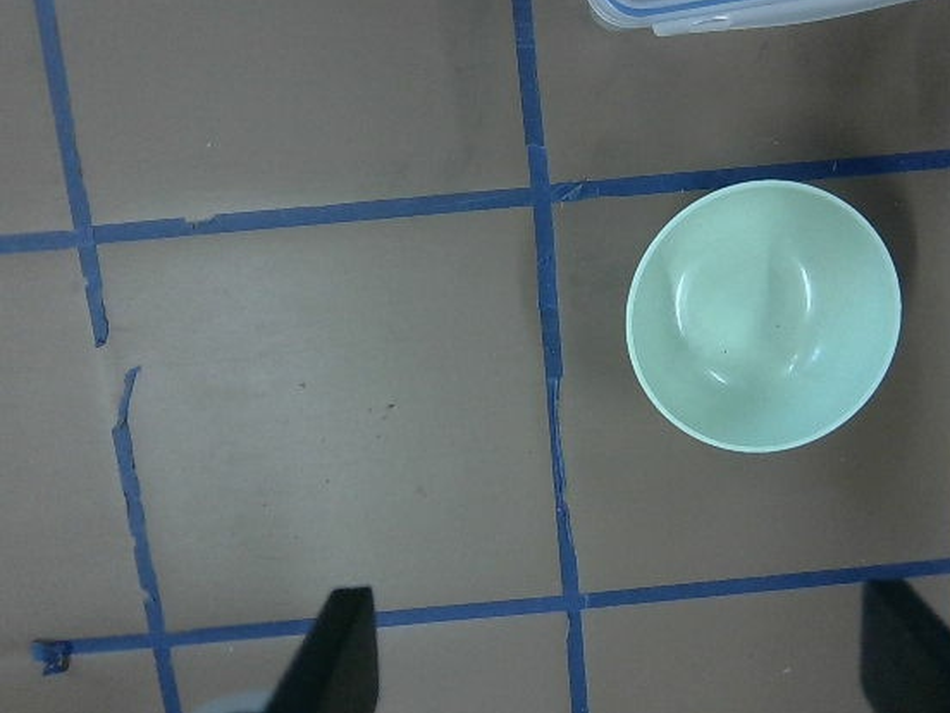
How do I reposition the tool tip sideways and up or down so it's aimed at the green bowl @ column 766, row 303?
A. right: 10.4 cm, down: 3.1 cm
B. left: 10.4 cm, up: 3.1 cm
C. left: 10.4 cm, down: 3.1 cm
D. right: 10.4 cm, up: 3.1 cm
D
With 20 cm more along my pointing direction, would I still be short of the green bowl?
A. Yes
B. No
A
